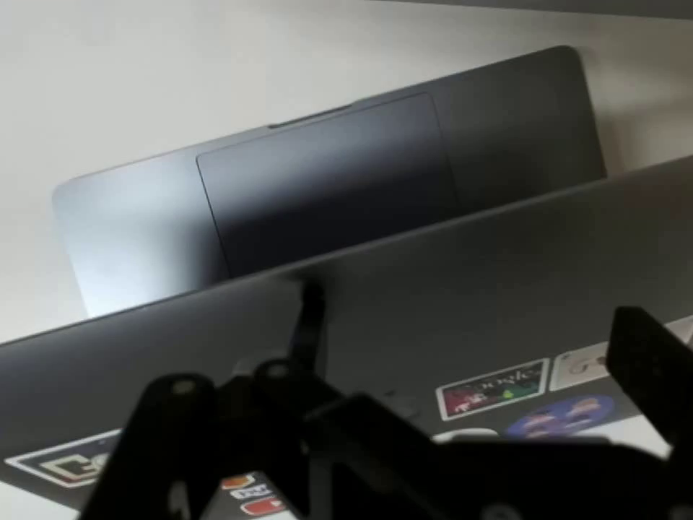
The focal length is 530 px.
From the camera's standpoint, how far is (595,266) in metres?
0.16

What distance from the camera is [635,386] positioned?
14.1 centimetres

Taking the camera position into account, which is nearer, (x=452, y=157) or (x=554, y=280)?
(x=554, y=280)

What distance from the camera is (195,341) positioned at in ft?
0.53

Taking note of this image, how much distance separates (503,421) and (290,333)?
0.13 metres

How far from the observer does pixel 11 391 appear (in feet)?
0.53

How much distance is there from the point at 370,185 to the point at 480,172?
0.206ft

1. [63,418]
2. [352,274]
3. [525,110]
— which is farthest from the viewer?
[525,110]

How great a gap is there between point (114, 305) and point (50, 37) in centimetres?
15.5

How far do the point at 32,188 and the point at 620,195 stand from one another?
30.8cm

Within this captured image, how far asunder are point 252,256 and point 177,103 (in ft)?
0.32

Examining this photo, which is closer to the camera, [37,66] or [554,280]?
[554,280]

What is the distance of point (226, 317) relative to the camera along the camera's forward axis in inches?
6.13

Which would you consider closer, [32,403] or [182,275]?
[32,403]

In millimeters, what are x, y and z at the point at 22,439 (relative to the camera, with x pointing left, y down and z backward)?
(107, 60, -181)

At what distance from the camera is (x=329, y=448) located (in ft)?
0.30

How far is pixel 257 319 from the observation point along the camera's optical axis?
15.8 centimetres

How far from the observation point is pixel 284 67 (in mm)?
304

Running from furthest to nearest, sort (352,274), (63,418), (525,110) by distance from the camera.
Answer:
(525,110) > (63,418) > (352,274)

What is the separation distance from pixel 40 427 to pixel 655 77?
341mm

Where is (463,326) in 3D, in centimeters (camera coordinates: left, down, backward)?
(-4.0, 2.2, -17.8)

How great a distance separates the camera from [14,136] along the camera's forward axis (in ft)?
1.02

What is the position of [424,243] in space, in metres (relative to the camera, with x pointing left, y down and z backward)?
(-0.022, -0.005, -0.146)
